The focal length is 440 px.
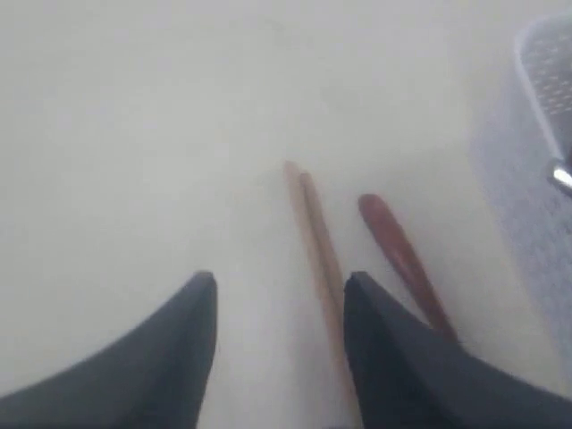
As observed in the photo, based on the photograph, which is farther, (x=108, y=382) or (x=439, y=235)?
(x=439, y=235)

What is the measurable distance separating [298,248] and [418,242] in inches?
2.73

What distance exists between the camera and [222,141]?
0.293 m

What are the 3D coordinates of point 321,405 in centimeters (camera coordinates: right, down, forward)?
(1.9, 11.0, 23.1)

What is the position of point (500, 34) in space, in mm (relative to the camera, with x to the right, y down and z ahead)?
(147, -109, 302)

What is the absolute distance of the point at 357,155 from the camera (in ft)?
0.914

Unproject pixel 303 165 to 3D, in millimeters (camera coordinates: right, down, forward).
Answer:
(12, -18, 280)

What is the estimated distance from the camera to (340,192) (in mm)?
271

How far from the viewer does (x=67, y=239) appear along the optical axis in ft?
0.915

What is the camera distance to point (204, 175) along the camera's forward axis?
0.285m

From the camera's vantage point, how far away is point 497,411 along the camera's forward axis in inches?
2.19

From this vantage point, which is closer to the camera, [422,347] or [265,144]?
[422,347]

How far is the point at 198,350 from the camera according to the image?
9.7 centimetres

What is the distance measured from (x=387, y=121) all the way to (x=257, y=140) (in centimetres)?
8.5

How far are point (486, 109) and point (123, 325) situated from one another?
0.258m

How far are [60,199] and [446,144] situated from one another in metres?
0.250

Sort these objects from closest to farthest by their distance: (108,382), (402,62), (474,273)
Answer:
(108,382)
(474,273)
(402,62)

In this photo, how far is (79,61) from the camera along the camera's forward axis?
0.329 meters

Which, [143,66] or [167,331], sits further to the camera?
[143,66]

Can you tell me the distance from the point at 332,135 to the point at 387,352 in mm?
215

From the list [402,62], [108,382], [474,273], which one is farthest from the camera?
[402,62]

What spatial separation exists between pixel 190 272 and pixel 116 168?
0.090 meters

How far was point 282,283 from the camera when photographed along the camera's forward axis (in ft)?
0.837
